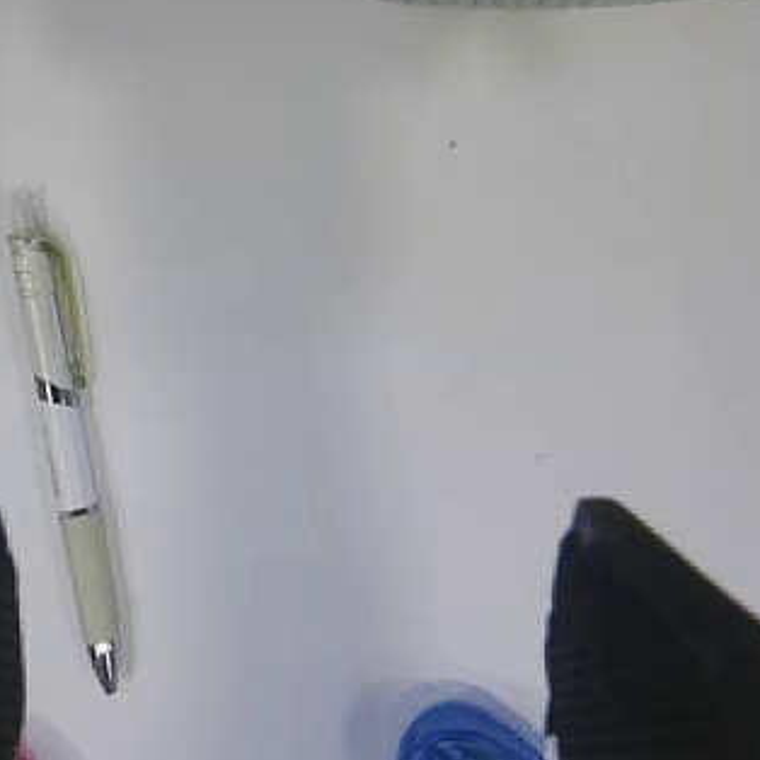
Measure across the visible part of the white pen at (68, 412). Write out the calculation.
Real size ≈ 14.9 cm
Endpoints: (29, 196), (118, 689)
Apparent size = √((118 − 29)² + (689 − 196)²) = 501 px
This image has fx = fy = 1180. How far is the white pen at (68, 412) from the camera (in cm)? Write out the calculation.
Distance from the camera = focal length × real size / apparent size = 1180 × 14.9 / 501 = 35.1 cm
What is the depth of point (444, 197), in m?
0.34
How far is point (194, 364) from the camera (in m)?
0.35
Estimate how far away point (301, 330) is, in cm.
34.8
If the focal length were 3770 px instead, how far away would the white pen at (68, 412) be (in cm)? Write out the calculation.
Distance from the camera = focal length × real size / apparent size = 3770 × 14.9 / 501 = 112.1 cm
